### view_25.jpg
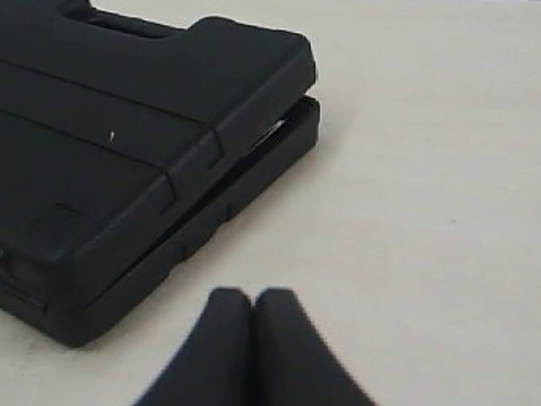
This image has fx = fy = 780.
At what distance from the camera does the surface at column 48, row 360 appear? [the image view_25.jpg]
The depth of the surface at column 48, row 360 is 0.358 m.
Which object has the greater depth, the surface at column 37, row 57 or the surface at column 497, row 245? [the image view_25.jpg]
Of the surface at column 37, row 57 and the surface at column 497, row 245, the one sitting further away is the surface at column 37, row 57.
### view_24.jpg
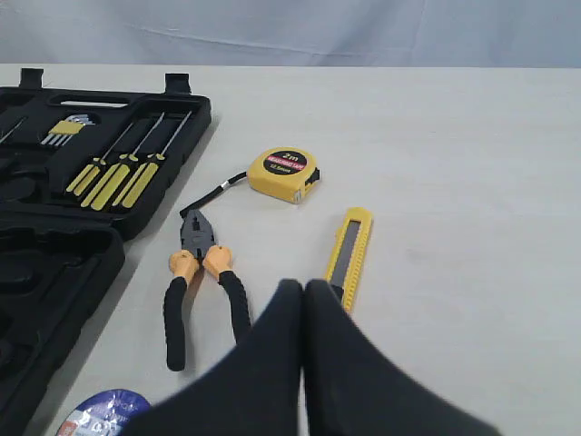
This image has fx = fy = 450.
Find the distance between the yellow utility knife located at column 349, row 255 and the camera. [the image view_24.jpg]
The yellow utility knife located at column 349, row 255 is at a depth of 0.338 m.
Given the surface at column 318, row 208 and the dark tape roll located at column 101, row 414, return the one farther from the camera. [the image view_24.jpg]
Of the two, the surface at column 318, row 208 and the dark tape roll located at column 101, row 414, the farther is the surface at column 318, row 208.
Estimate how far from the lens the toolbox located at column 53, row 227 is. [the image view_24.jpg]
In camera coordinates, the toolbox located at column 53, row 227 has a depth of 0.336 m.
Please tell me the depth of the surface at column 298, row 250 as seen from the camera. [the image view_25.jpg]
The scene depth at the surface at column 298, row 250 is 0.406 m.
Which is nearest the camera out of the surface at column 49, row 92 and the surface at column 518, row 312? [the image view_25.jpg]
Depth-wise, of the surface at column 49, row 92 and the surface at column 518, row 312, the nearer is the surface at column 518, row 312.
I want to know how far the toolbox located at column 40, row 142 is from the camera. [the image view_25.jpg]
From the lens, the toolbox located at column 40, row 142 is about 0.400 m away.
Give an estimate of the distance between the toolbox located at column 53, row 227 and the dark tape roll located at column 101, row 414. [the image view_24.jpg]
The distance of the toolbox located at column 53, row 227 from the dark tape roll located at column 101, row 414 is about 0.153 m.
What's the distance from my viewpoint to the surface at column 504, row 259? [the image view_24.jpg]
The surface at column 504, row 259 sits 0.341 m from the camera.
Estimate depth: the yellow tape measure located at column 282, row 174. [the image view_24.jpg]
The estimated depth of the yellow tape measure located at column 282, row 174 from the camera is 0.403 m.
